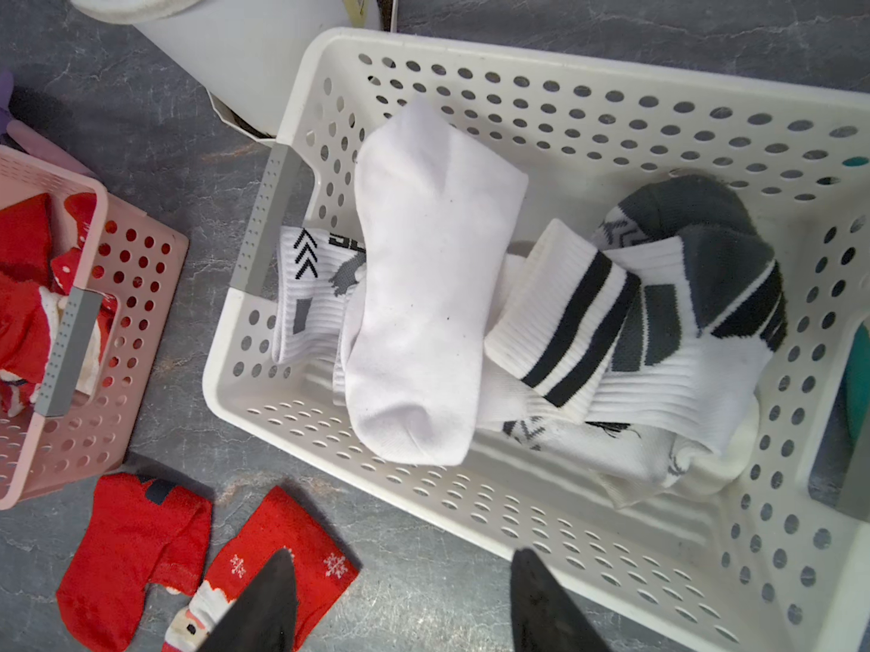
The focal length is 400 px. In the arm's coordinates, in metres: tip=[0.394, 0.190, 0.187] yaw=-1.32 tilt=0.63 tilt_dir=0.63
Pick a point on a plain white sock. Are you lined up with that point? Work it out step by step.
Plain white sock: at (438, 189)
Spot straight below the gripper: (469, 468)
Error right in the image ≈ -0.007 m
Error up in the image ≈ 0.139 m
Image right, in the arm's axes = (cos(yaw), sin(yaw)) = (cos(-1.32), sin(-1.32)) = (0.248, -0.969)
Image up, in the arm's axes = (-sin(yaw), cos(yaw)) = (0.969, 0.248)
Move = error right × image right + error up × image up = -0.007 × (0.248, -0.969) + 0.139 × (0.969, 0.248) = (0.133, 0.041) m
Target = tip + move = (0.394, 0.190) + (0.133, 0.041) = (0.527, 0.231) m
Distance to move = √(0.133² + 0.041²) = 0.139 m
Lined up (within 0.02 m)? 0.139 ≥ 0.02, so no
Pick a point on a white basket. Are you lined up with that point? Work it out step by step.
White basket: at (752, 574)
Spot straight below the gripper: (469, 468)
Error right in the image ≈ 0.129 m
Error up in the image ≈ -0.034 m
Image right, in the arm's axes = (cos(yaw), sin(yaw)) = (cos(-1.32), sin(-1.32)) = (0.248, -0.969)
Image up, in the arm's axes = (-sin(yaw), cos(yaw)) = (0.969, 0.248)
Move = error right × image right + error up × image up = 0.129 × (0.248, -0.969) + (-0.034) × (0.969, 0.248) = (-0.001, -0.133) m
Target = tip + move = (0.394, 0.190) + (-0.001, -0.133) = (0.393, 0.057) m
Distance to move = √((-0.001)² + (-0.133)²) = 0.133 m
Lined up (within 0.02 m)? 0.133 ≥ 0.02, so no
